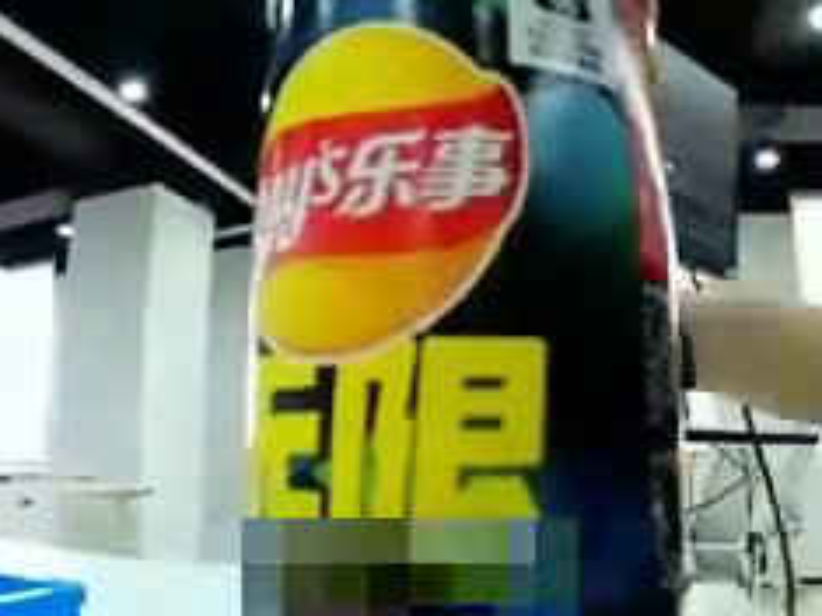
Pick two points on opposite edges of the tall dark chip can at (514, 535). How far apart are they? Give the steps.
True size: about 5.6 cm
Endpoints: (246, 532), (680, 538)
Size in pixels = sqrt((680 - 246)^2 + (538 - 532)^2) = 434 px
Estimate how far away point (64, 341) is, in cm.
424.6
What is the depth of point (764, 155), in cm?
400.6
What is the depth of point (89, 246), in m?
4.294
